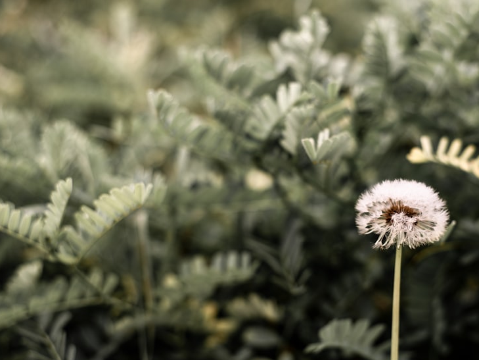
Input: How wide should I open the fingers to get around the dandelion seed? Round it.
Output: about 4 centimetres
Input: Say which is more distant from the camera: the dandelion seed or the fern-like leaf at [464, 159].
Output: the fern-like leaf
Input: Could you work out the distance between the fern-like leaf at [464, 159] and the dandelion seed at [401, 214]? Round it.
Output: about 7 centimetres
